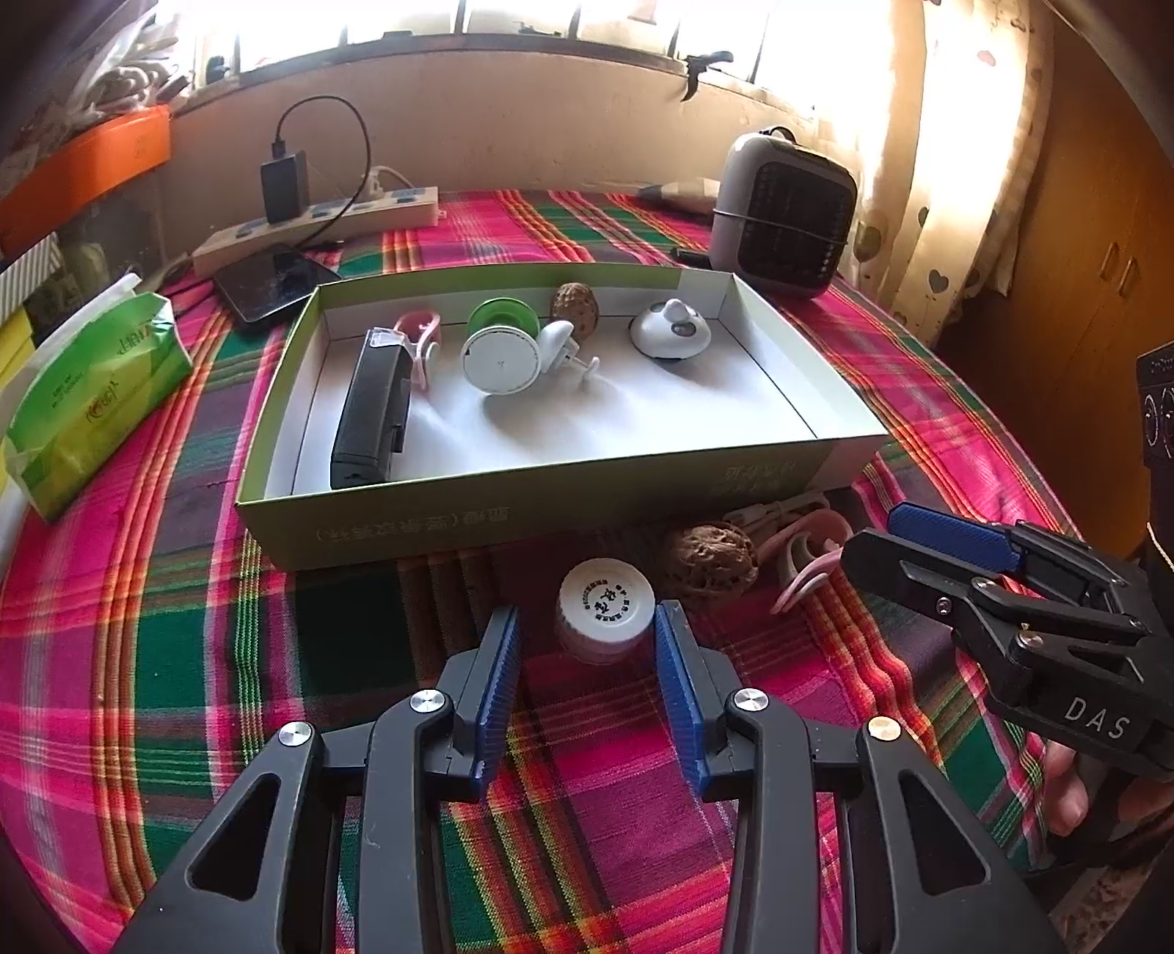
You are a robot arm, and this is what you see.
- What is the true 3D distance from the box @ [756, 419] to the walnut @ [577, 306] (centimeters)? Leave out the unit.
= 10.3
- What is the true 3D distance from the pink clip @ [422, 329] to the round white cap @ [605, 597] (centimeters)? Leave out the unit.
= 15.2
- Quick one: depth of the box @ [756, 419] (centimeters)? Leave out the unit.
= 20.9
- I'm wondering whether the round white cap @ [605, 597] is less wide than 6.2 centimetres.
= yes
